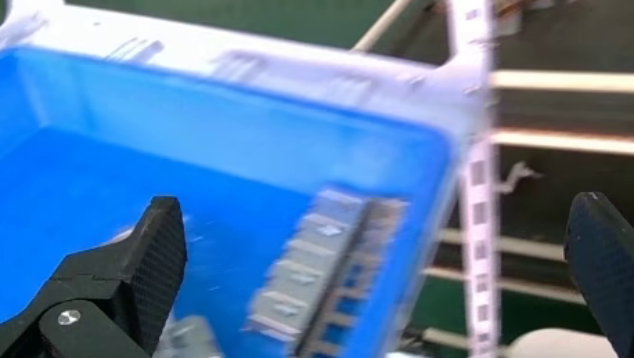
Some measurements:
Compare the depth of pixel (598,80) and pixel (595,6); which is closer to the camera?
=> Out of pixel (598,80) and pixel (595,6), closest to the camera is pixel (598,80).
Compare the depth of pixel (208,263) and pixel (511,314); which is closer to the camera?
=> Out of pixel (208,263) and pixel (511,314), closest to the camera is pixel (208,263).
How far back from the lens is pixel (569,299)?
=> Pixel (569,299) is at a depth of 1.182 m.
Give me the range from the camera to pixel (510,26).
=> The depth of pixel (510,26) is 1.207 m.
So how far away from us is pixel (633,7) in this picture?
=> Pixel (633,7) is at a depth of 1.174 m.
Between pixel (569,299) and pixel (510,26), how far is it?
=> The Euclidean distance from pixel (510,26) to pixel (569,299) measures 0.562 m.
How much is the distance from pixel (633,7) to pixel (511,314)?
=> A straight line from pixel (633,7) to pixel (511,314) would be 0.668 m long.
